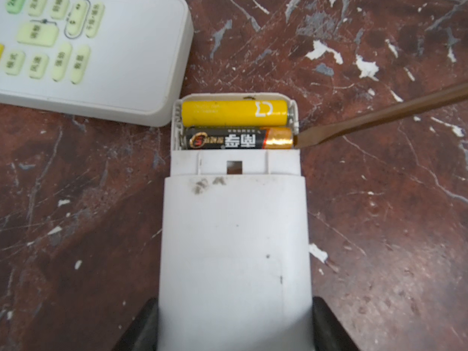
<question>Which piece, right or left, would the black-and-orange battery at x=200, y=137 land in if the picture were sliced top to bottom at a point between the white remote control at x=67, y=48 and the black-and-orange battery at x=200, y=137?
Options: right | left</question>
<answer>right</answer>
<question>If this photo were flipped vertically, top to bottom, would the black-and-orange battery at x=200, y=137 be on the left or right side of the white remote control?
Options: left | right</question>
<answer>right</answer>
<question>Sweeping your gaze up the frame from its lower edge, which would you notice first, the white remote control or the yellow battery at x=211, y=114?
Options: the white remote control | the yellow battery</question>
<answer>the yellow battery</answer>
